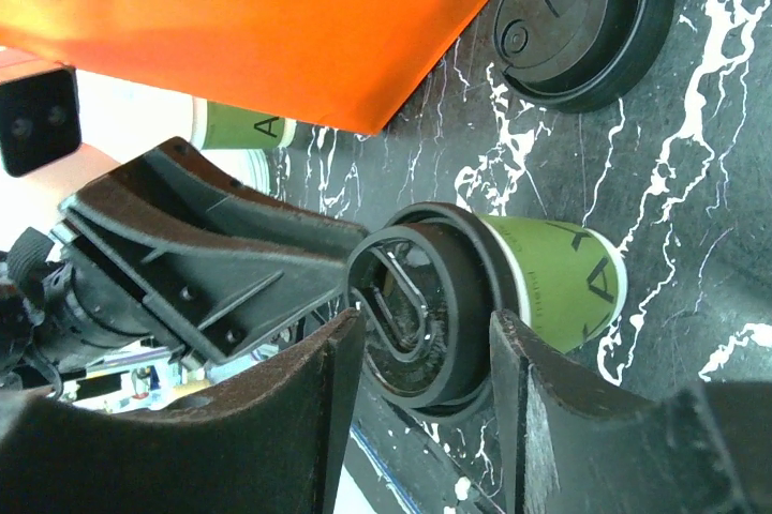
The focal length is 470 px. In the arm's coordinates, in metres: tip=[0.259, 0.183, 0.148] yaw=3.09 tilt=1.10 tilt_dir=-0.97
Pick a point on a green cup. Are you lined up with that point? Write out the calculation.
Green cup: at (231, 127)
Going straight down, the gripper lands at: (461, 310)
Offset right in the image ≈ -0.393 m
Offset up in the image ≈ 0.127 m
Image right, in the arm's axes = (cos(yaw), sin(yaw)) = (cos(3.09), sin(3.09)) = (-0.999, 0.052)
Image up, in the arm's axes = (-sin(yaw), cos(yaw)) = (-0.052, -0.999)
Move = offset right * image right + offset up * image up = -0.393 * (-0.999, 0.052) + 0.127 * (-0.052, -0.999) = (0.386, -0.147) m
Target = tip + move = (0.259, 0.183) + (0.386, -0.147) = (0.645, 0.036) m
Distance to move = sqrt(0.386^2 + (-0.147)^2) = 0.413 m
Lined up (within 0.02 m)? 0.413 >= 0.02, so no
